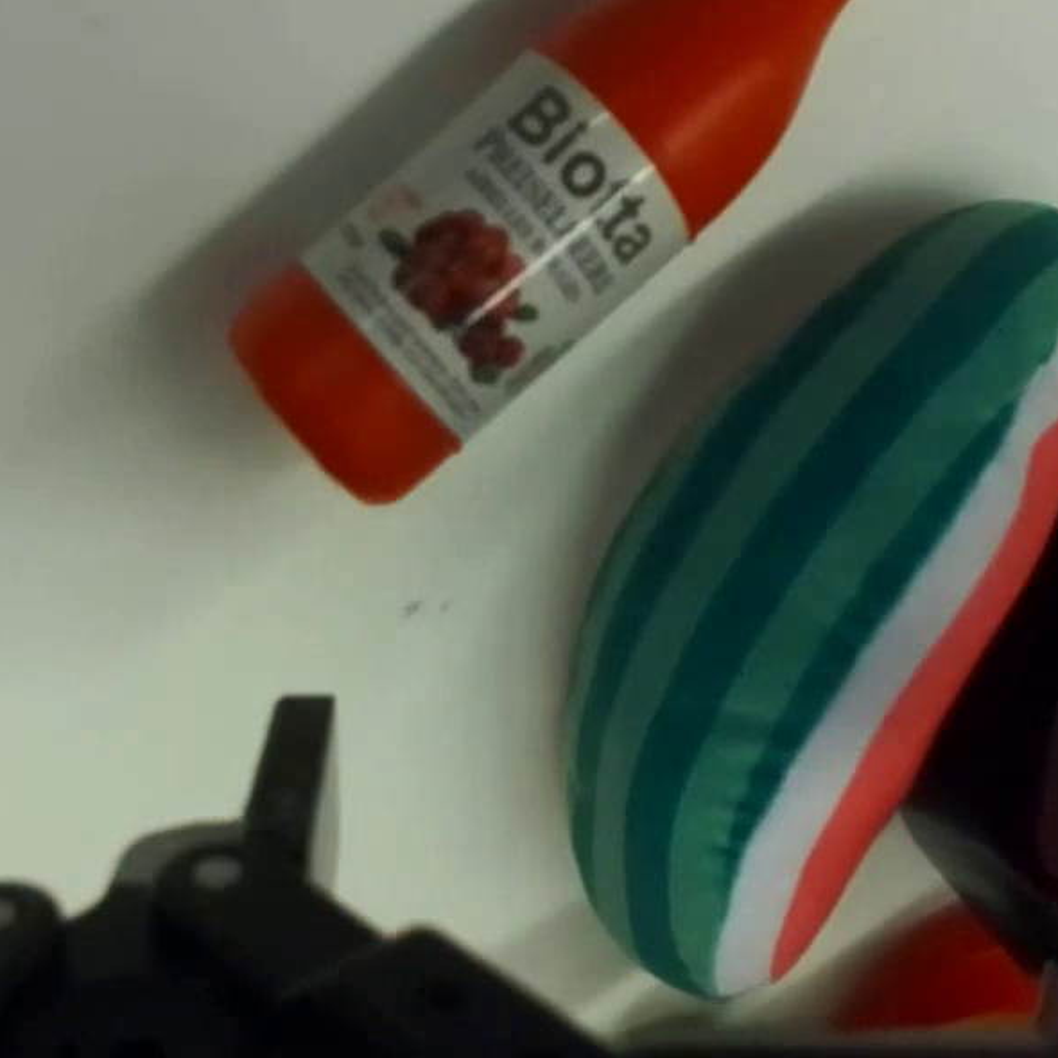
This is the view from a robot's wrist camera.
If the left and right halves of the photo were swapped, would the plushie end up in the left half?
yes
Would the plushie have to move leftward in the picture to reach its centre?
yes
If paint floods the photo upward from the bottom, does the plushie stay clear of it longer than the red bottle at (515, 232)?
no
